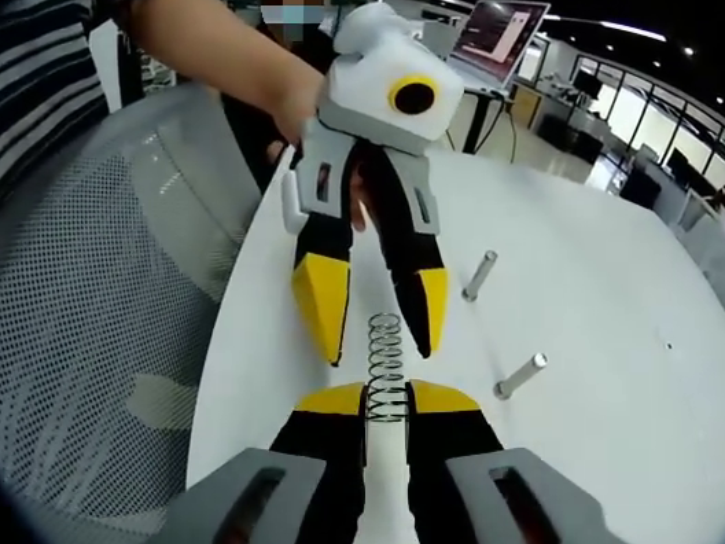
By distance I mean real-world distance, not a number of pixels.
[INFO] Distance (point (599, 319), point (150, 268)): 487 mm
[INFO] range to point (150, 268): 204 mm
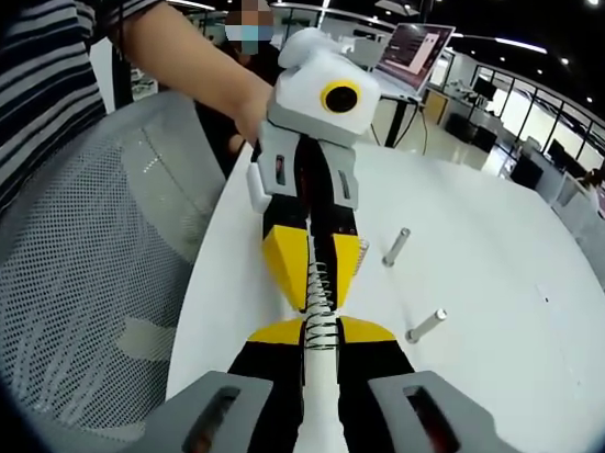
[INFO] Distance (point (348, 138), point (316, 111)): 39 mm
[INFO] range to the spring located at (321, 303): 125 mm
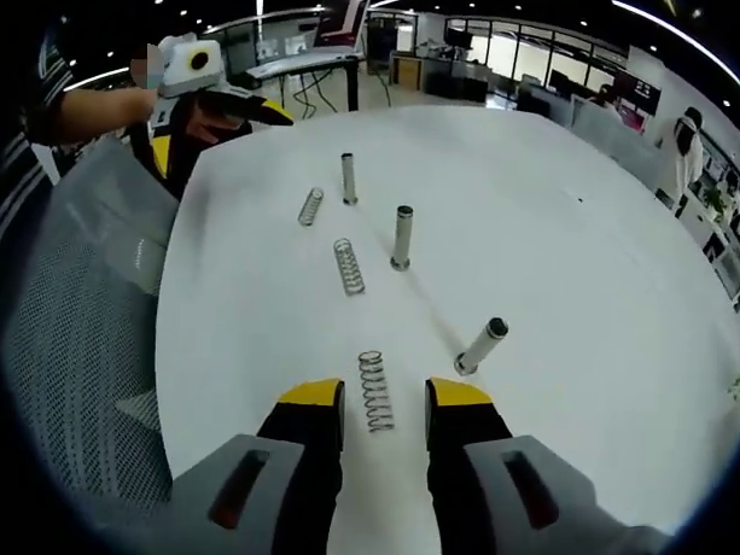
[INFO] Distance (the light spring located at (376, 391), point (374, 404)): 9 mm
[INFO] range to the light spring located at (376, 391): 150 mm
